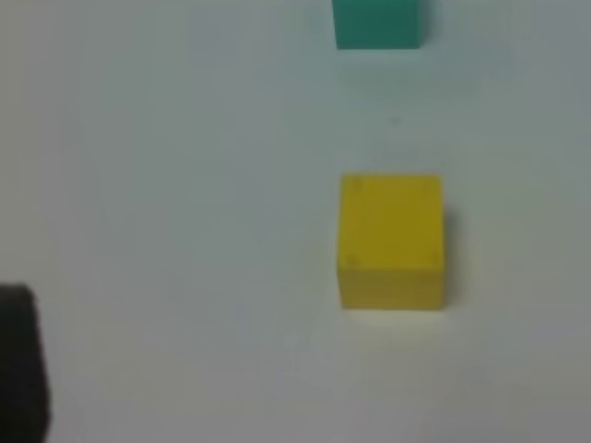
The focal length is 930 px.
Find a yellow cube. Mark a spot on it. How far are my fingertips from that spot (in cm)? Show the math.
Where the fingertips would meet: pixel (366, 324), depth ≈ 12.0 cm
Yellow cube: pixel (389, 249), depth ≈ 33.6 cm
Ahead = object depth − fingertip depth = 33.6 − 12.0 = 21.6 cm
Right of the fingertips ≈ 1.7 cm
Down from the fingertips ≈ 2.8 cm
Distance = √(ahead² + right² + down²) = √(21.6² + 1.7² + 2.8²) = 21.8 cm
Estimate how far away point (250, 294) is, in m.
0.372
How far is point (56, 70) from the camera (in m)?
0.447
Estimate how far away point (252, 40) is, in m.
0.450
